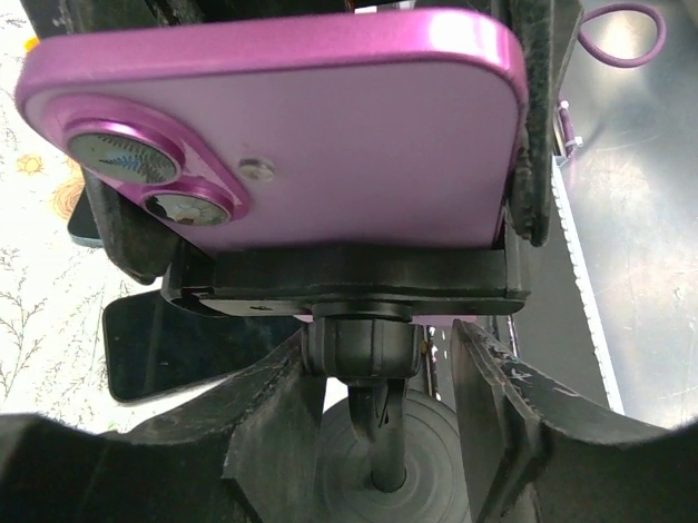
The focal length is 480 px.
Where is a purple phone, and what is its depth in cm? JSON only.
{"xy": [306, 130], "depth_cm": 6.5}
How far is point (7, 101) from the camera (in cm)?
39.2
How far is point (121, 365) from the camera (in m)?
0.298
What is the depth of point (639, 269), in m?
0.382
